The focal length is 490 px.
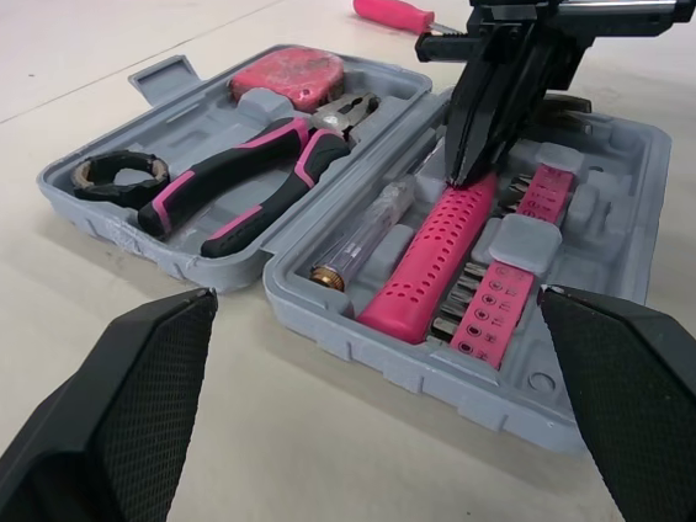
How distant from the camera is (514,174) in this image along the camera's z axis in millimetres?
232

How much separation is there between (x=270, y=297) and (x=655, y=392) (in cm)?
12.2

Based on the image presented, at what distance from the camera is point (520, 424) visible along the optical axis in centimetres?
13.6

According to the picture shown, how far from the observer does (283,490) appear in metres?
0.134

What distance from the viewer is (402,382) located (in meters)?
0.154

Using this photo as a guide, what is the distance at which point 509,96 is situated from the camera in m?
0.199

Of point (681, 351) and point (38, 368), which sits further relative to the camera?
point (38, 368)

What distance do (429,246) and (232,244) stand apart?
77 mm

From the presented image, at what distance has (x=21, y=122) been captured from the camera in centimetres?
29.9

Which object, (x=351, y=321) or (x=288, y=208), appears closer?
(x=351, y=321)

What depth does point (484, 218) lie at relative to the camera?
8.03 inches

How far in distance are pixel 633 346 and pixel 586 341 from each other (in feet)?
0.044

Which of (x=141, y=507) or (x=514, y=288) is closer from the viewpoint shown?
(x=141, y=507)

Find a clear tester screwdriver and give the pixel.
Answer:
(368, 232)

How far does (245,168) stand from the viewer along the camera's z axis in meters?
0.235

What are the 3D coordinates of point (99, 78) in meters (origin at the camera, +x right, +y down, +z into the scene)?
(-0.184, -0.135, 0.349)

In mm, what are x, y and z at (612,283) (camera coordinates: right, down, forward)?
(97, 8, 177)

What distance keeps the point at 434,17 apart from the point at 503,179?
0.879ft
